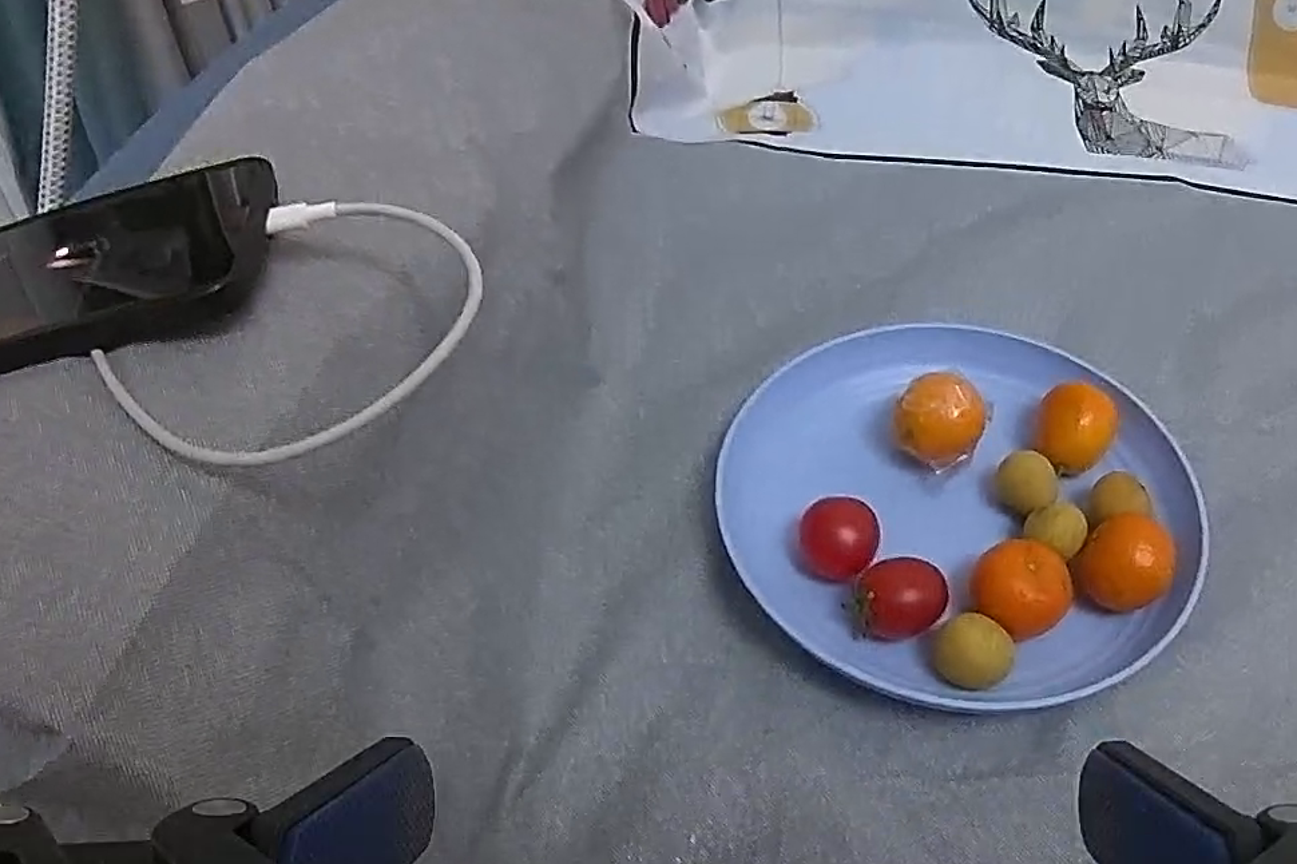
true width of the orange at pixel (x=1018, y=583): 4 centimeters
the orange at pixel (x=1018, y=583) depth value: 35 centimeters
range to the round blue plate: 42 centimeters
